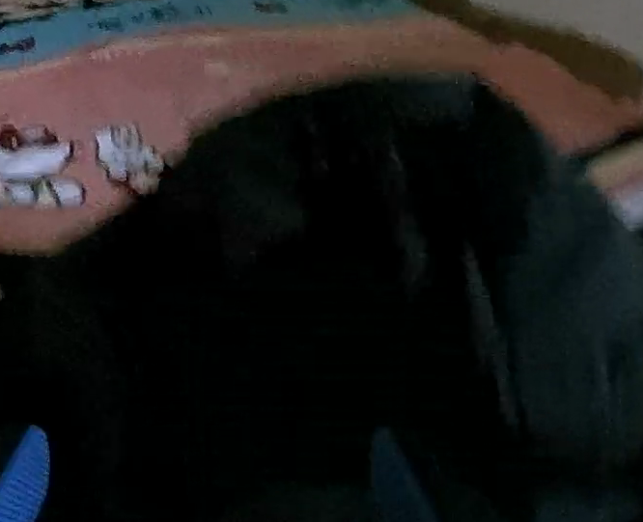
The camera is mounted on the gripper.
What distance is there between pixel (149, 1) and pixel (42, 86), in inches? 19.5 inches.
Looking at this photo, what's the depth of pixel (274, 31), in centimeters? 106.4 centimeters.
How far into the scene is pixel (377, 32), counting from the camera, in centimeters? 112.3 centimeters.
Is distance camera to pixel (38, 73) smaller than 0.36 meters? No.
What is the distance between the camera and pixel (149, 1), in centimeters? 111.3 centimeters.
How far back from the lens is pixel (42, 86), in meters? 0.721 meters.
